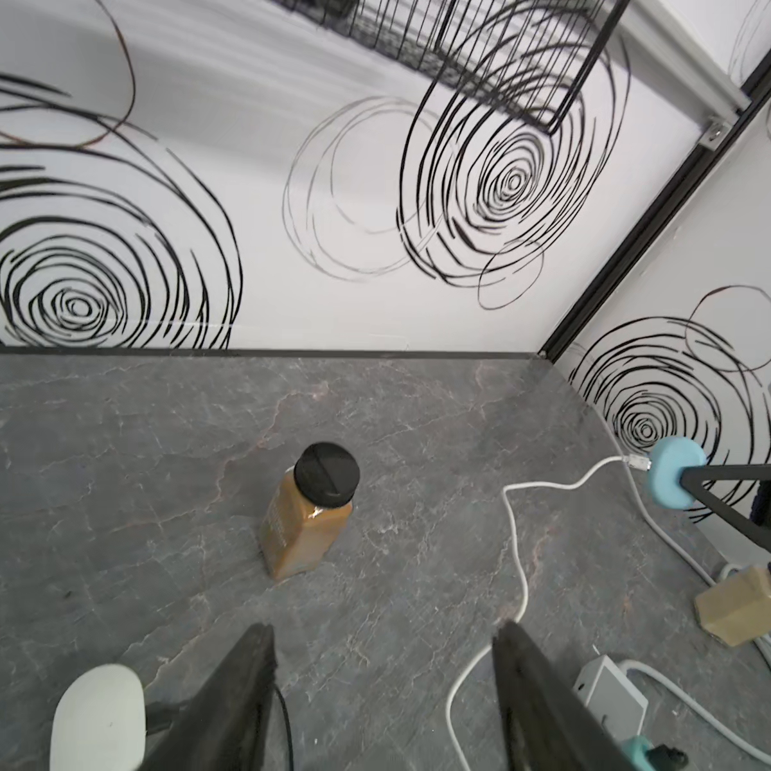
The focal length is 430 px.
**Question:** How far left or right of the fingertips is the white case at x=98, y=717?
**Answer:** 14.3 centimetres to the left.

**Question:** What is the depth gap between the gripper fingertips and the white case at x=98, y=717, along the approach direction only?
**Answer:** Around 6.3 centimetres.

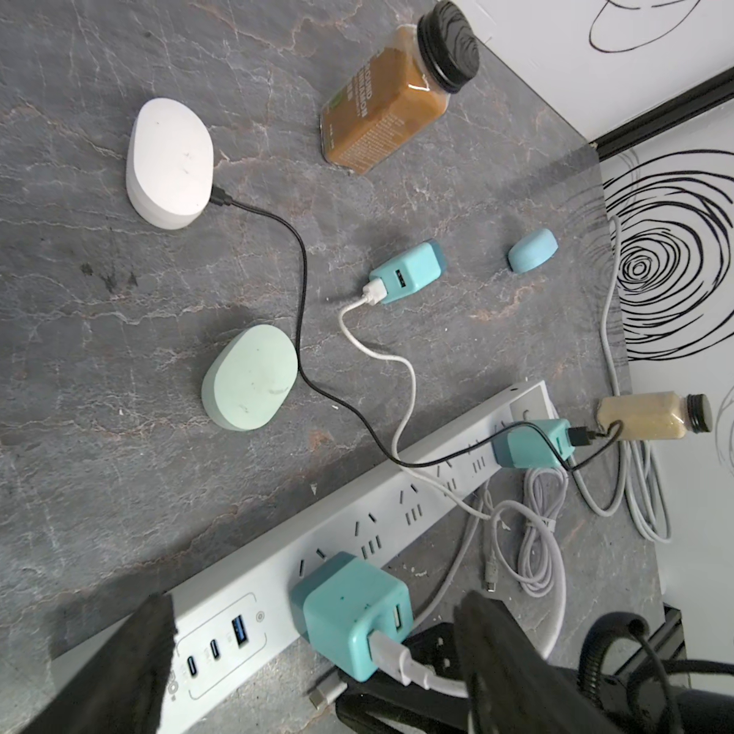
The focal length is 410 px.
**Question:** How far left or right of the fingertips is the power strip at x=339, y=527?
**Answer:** 1.5 centimetres to the right.

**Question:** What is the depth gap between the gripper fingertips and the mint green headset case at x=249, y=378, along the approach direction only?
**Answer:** Around 12.9 centimetres.

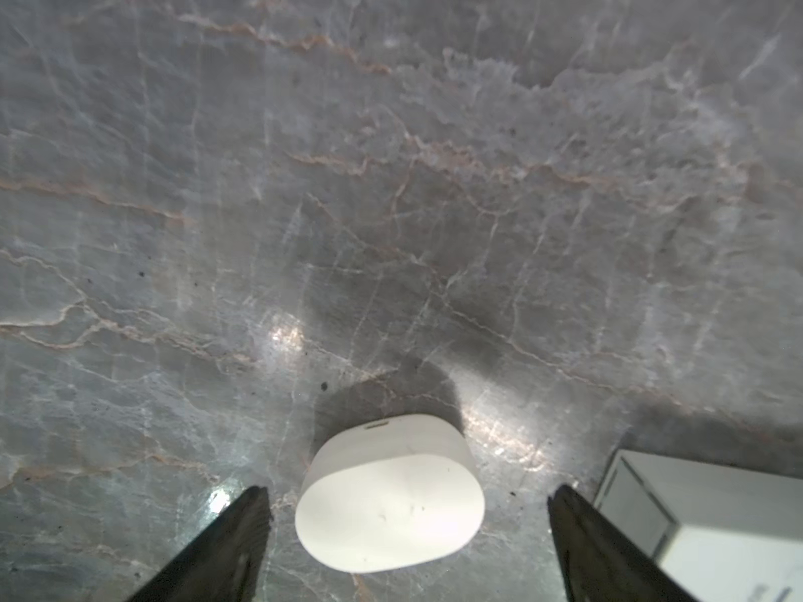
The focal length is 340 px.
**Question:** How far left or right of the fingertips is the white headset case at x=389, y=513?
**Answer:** 0.5 centimetres to the left.

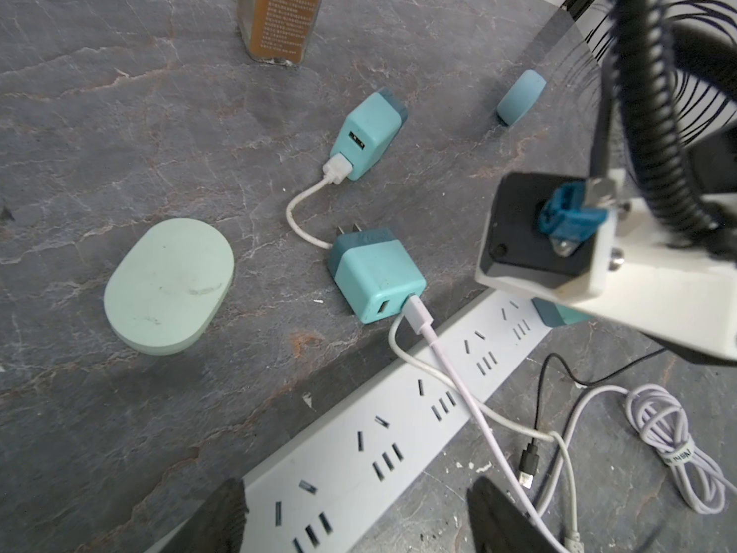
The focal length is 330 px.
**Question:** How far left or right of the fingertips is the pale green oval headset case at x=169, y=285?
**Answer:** 7.8 centimetres to the left.

